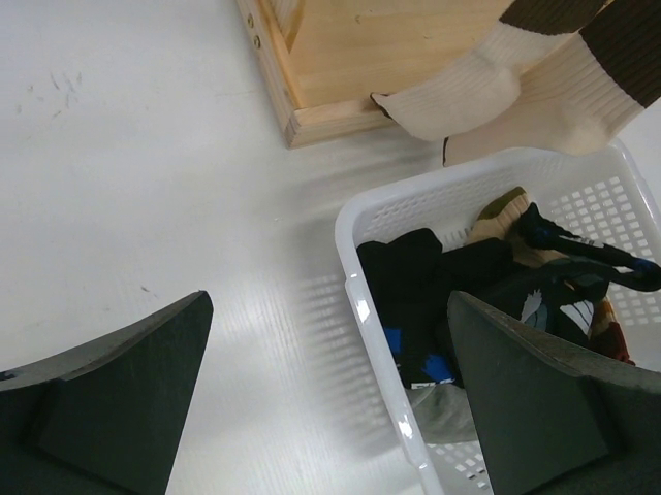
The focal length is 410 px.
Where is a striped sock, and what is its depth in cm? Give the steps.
Position in the image: (584, 92)
Opposite edges: (538, 64), (604, 145)
Apparent span = sqrt((604 - 538)**2 + (145 - 64)**2) = 104 px
True span ~ 8.2 cm
Depth = focal length * true span / apparent span = 410 * 8.2 / 104 = 32.3 cm
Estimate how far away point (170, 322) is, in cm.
11.3
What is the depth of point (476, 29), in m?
0.54
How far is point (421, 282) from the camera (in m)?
0.39
